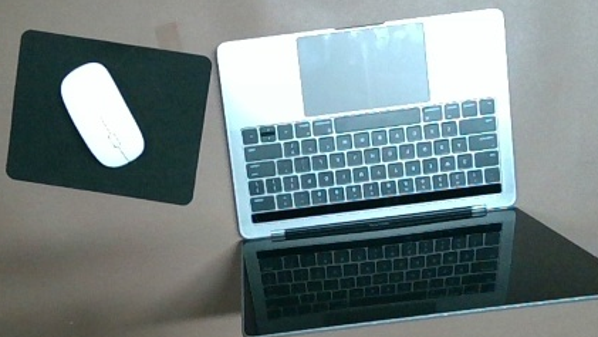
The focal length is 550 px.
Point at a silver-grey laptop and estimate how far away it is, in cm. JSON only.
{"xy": [372, 125], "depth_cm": 58.7}
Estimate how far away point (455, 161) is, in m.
0.590
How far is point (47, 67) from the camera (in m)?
0.591
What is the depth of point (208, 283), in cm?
61.4
